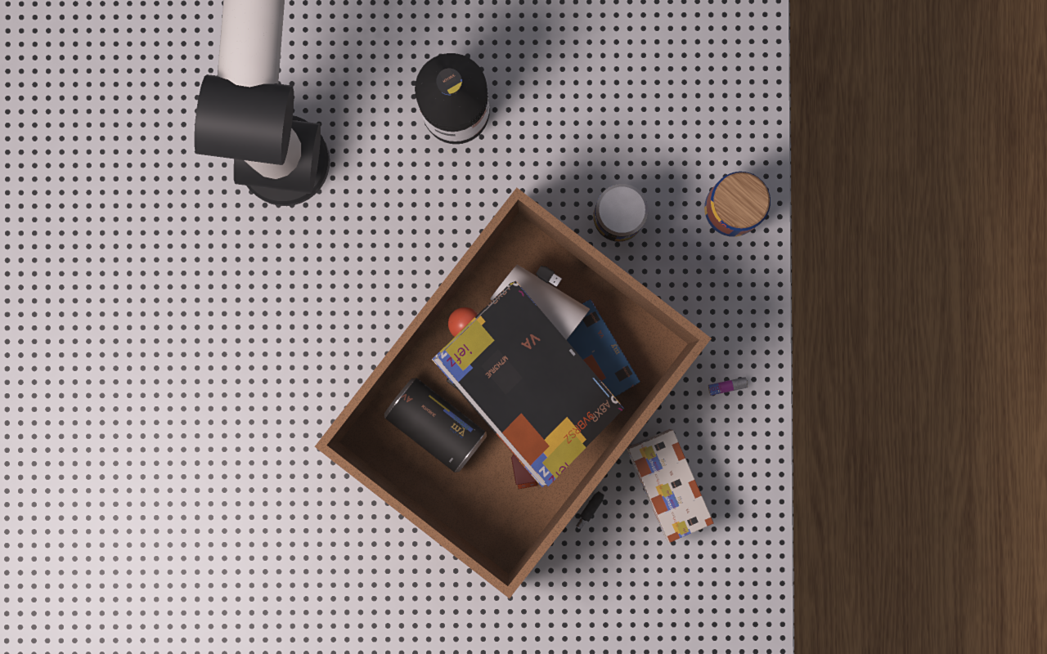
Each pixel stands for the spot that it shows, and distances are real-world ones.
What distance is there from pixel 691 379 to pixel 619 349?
122 millimetres

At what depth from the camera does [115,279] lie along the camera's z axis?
10.803 ft

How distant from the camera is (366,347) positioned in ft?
10.79

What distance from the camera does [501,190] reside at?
10.814ft

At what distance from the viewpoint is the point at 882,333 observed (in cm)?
392.3

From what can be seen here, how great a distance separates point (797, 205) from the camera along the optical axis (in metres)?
3.93

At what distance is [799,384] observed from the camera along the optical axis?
392.1 centimetres

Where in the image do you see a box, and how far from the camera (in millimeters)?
(670, 486), 3208 millimeters

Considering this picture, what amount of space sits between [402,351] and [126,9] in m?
0.60

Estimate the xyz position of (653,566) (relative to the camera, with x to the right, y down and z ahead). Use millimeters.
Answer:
(169, 312, 3282)

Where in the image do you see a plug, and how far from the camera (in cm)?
(590, 508), 327.0 cm

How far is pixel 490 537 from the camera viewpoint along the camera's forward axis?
10.762 feet

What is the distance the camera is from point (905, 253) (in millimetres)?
3927

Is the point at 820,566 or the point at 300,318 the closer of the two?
the point at 300,318

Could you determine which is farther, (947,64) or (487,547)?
(947,64)

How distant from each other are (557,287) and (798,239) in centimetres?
74.9

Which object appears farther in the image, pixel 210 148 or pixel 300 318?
pixel 300 318

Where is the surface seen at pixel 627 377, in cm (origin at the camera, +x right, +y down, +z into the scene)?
(13.3, 6.4, 322.5)

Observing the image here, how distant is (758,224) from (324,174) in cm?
56.4
